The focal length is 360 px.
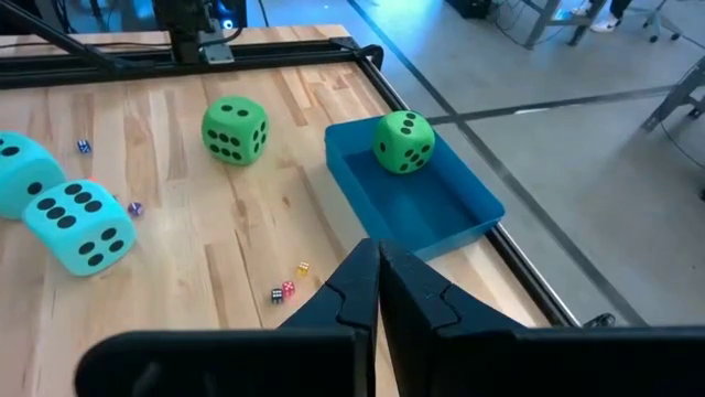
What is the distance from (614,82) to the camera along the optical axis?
294.1 centimetres

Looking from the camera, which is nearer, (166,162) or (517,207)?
(166,162)

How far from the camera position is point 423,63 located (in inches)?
105.94

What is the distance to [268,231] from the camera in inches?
20.10

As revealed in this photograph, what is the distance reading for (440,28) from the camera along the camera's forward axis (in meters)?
3.144

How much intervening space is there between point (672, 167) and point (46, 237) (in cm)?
307.1

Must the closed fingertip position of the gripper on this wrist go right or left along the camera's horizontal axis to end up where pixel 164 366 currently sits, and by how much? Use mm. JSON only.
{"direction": "left", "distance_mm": 29}

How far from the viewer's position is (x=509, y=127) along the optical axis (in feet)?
7.566

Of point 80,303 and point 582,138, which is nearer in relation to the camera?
point 80,303

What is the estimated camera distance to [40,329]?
1.258 feet

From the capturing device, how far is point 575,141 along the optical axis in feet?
7.560

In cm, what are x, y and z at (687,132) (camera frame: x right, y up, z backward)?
(242.3, 45.2, -254.5)

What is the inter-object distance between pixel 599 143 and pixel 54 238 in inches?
110.03

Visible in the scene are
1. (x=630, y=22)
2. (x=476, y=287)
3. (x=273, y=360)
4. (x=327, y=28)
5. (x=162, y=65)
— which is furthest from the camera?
(x=630, y=22)

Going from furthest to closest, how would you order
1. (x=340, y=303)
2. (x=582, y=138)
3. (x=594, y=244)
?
(x=582, y=138), (x=594, y=244), (x=340, y=303)

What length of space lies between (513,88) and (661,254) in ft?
4.662

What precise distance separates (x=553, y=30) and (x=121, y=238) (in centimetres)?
384.3

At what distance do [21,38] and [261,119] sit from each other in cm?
57.1

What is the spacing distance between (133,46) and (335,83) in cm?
43.3

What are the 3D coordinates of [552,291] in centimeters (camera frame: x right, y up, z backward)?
(28.6, -13.5, -50.3)

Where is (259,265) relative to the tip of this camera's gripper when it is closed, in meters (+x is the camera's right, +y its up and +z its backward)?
(-0.131, -0.073, -0.365)

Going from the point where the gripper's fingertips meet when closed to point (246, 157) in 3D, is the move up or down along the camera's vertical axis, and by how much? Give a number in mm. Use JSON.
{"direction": "up", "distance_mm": 80}

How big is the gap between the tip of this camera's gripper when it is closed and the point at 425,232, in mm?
451

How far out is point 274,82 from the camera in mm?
752

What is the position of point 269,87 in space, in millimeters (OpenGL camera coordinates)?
(-166, 222, -734)

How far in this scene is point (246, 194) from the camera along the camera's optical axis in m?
0.548
